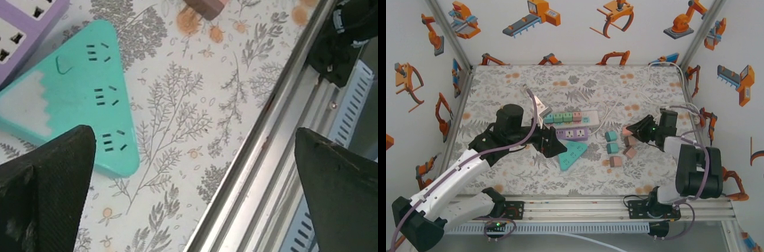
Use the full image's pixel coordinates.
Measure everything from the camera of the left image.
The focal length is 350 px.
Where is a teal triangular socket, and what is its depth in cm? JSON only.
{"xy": [73, 94], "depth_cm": 30.2}
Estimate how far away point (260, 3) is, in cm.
46.4
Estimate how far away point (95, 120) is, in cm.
30.9
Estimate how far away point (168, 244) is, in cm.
34.9
